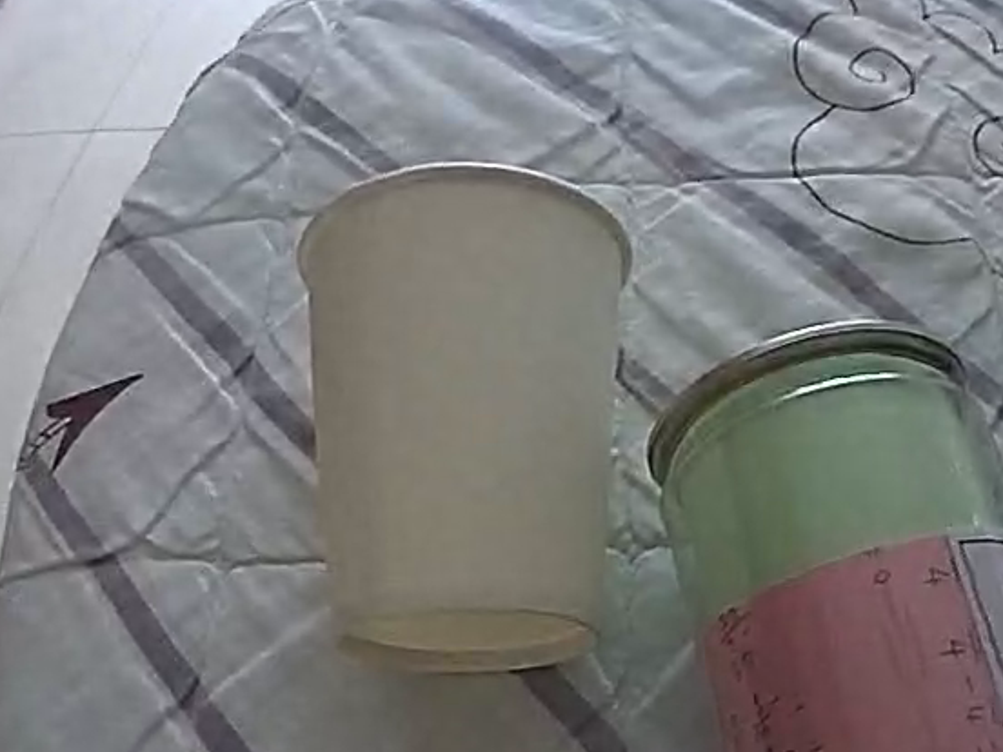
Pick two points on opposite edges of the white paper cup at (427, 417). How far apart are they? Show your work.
True span ≈ 5.9 cm
Edge pixels: (311, 417), (613, 417)
Span in pixels = 613 - 311 = 302 px
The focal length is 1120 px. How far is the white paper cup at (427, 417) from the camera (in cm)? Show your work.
Depth = focal length · true span / span in pixels = 1120 · 5.9 / 302 = 21.9 cm
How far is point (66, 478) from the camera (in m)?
0.264
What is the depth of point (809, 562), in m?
0.185
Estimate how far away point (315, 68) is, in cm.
32.8
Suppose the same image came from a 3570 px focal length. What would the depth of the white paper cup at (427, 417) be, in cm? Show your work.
Depth = focal length · true span / span in pixels = 3570 · 5.9 / 302 = 69.7 cm
